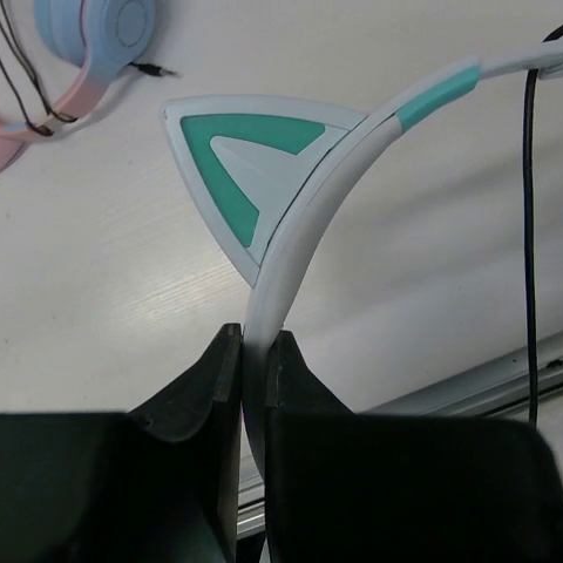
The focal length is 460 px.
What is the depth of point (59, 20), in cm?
30.8
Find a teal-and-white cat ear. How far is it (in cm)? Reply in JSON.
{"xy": [248, 151], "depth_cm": 11.5}
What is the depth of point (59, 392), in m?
0.40
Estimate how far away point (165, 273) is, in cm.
37.9
